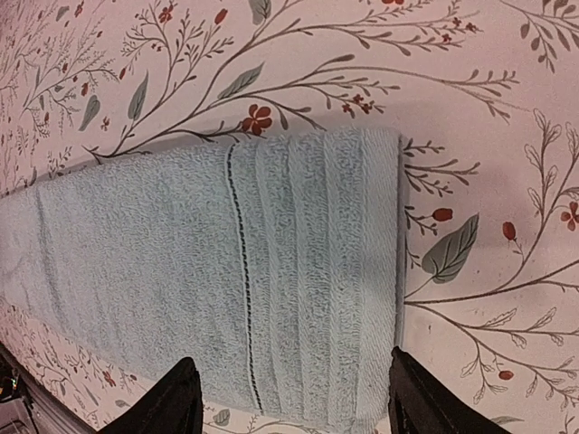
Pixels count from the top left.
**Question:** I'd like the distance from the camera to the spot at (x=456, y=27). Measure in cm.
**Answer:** 10.4 cm

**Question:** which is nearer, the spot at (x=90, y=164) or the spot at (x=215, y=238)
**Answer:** The spot at (x=215, y=238)

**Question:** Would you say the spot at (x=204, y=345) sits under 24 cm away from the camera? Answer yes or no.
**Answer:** Yes

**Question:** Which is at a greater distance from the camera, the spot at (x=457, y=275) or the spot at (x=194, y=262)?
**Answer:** The spot at (x=194, y=262)

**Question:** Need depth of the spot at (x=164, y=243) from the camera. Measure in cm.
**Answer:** 17.0 cm

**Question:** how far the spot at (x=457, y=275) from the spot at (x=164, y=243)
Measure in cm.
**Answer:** 15.5 cm

